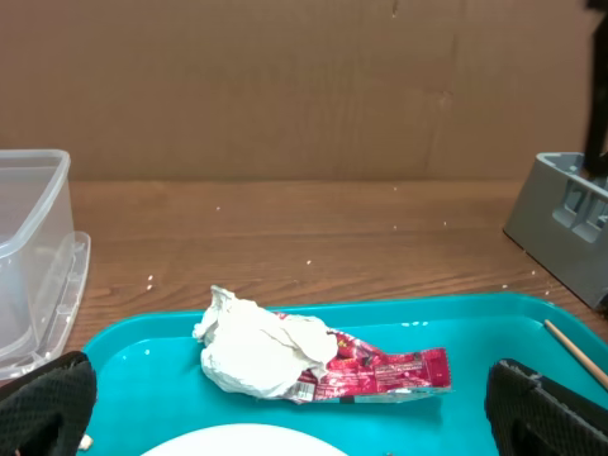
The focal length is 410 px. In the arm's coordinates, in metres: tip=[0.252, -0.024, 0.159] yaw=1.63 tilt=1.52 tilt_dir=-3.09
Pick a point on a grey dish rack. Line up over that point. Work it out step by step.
Grey dish rack: pixel (604, 229)
Where the gripper would land: below the image
Error right in the image: about 0.309 m
Error up in the image: about 0.276 m
Image right, in the arm's axes = (cos(yaw), sin(yaw)) = (cos(1.63), sin(1.63)) = (-0.059, 0.998)
Image up, in the arm's axes = (-sin(yaw), cos(yaw)) = (-0.998, -0.059)
Move = error right * image right + error up * image up = 0.309 * (-0.059, 0.998) + 0.276 * (-0.998, -0.059) = (-0.294, 0.292) m
Goal = tip + move = (0.252, -0.024) + (-0.294, 0.292) = (-0.042, 0.268) m
Length of the move = sqrt((-0.294)^2 + 0.292^2) = 0.414 m
Lined up already (within 0.02 m)? 0.414 >= 0.02, so no
